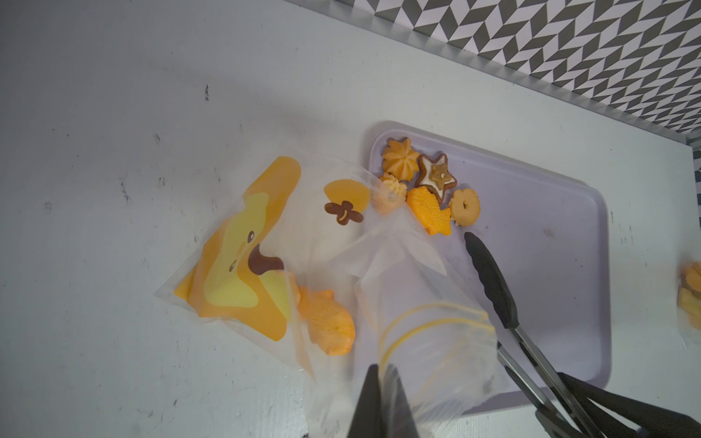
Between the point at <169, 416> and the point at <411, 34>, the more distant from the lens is the point at <411, 34>.
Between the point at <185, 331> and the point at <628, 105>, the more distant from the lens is the point at <628, 105>.
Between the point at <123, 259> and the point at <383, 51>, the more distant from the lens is the point at <383, 51>.
